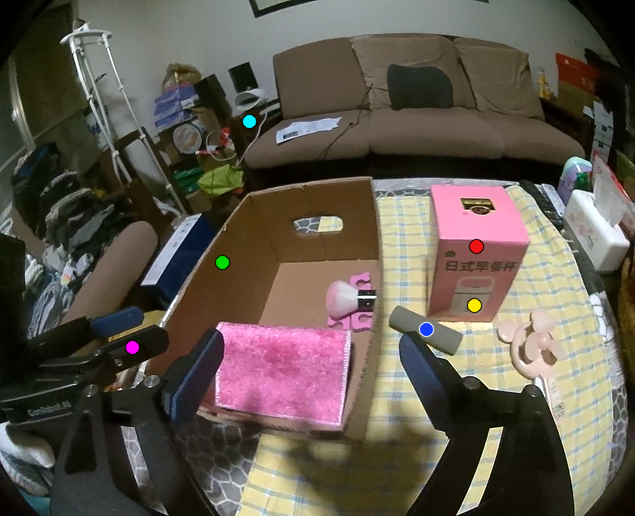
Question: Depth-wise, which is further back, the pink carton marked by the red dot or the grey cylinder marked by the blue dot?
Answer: the grey cylinder

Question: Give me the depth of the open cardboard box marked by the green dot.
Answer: approx. 29.2 centimetres

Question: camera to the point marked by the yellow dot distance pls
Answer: approx. 24.6 centimetres

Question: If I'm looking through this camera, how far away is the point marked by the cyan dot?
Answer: approx. 112.1 centimetres

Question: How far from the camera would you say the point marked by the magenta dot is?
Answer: approx. 10.3 centimetres

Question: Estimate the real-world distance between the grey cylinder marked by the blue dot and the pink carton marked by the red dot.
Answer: approx. 12.6 centimetres

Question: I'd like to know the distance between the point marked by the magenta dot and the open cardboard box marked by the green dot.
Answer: approx. 19.6 centimetres

